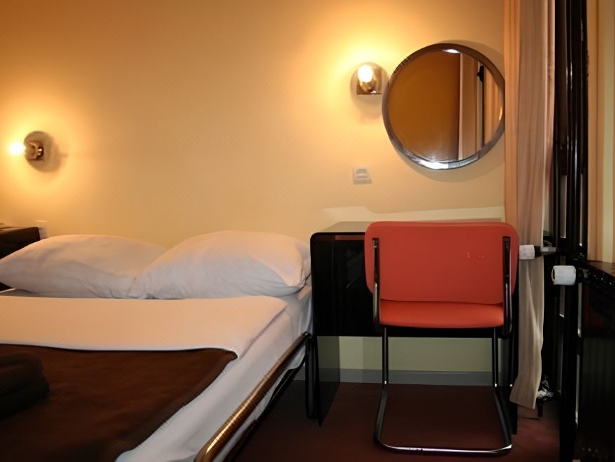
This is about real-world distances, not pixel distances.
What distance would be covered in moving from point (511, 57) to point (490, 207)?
850 mm

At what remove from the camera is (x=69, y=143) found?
3601mm

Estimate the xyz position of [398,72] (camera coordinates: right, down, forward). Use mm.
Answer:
(448, -783, 3218)

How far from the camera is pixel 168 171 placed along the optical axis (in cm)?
352

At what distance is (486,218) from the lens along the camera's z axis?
325 cm

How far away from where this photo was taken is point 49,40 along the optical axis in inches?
140

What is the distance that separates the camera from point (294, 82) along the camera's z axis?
3355 mm

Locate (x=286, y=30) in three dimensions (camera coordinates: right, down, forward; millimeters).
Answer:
(-109, -1028, 3335)

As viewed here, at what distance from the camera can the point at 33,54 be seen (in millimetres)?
3590

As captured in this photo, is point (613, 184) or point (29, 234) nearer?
point (613, 184)

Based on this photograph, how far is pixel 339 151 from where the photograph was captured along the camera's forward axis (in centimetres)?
333

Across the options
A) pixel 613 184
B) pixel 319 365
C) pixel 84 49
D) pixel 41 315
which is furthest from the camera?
pixel 84 49

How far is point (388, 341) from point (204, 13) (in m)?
1.97

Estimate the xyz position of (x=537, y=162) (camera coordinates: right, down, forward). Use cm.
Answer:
(87, -26, 245)

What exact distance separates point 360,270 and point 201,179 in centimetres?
108

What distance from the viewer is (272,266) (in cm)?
280

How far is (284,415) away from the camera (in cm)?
301

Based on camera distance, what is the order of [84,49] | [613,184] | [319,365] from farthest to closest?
[84,49], [319,365], [613,184]

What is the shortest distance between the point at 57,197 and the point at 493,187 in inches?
93.2

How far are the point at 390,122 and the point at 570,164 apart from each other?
1.37 metres

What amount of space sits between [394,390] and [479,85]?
1580 millimetres

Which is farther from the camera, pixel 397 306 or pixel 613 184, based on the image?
pixel 397 306

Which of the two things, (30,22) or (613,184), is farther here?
(30,22)
